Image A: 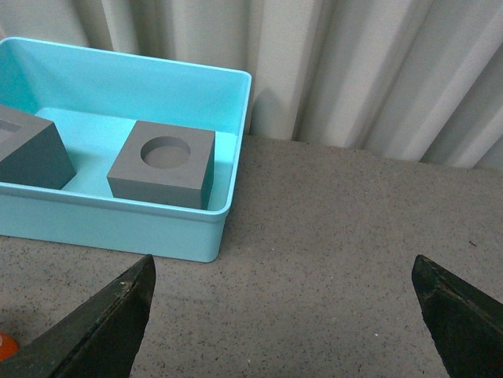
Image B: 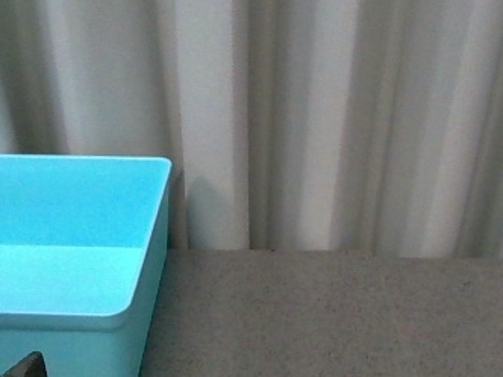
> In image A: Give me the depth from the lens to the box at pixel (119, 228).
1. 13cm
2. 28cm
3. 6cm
2. 28cm
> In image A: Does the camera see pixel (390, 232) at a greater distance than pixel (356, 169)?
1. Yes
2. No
2. No
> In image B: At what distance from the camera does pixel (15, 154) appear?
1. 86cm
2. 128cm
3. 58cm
3. 58cm
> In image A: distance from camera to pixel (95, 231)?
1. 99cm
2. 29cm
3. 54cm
2. 29cm
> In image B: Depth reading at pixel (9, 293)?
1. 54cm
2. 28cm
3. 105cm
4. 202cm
1. 54cm
